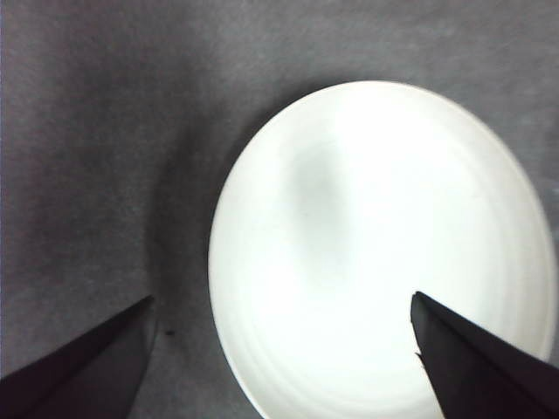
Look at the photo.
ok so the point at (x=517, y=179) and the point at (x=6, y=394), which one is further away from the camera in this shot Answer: the point at (x=517, y=179)
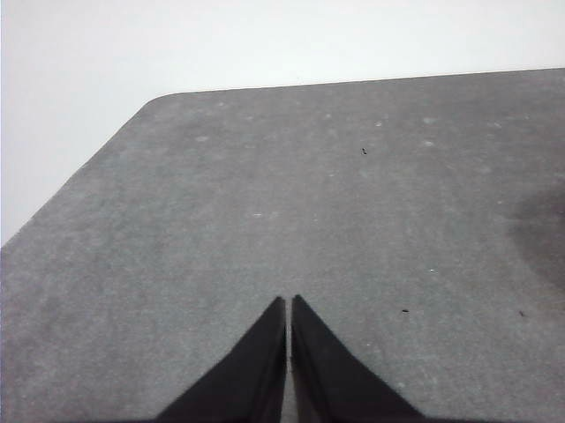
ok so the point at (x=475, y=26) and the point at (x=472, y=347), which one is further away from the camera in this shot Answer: the point at (x=475, y=26)
